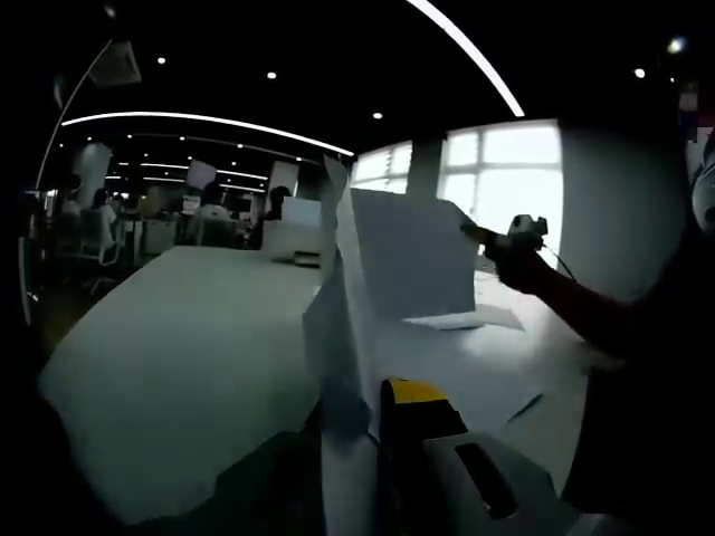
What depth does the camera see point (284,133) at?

about 333.0 centimeters

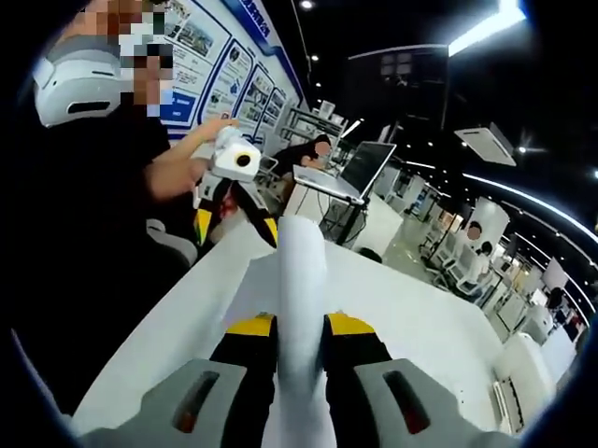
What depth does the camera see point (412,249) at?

about 397.9 centimeters

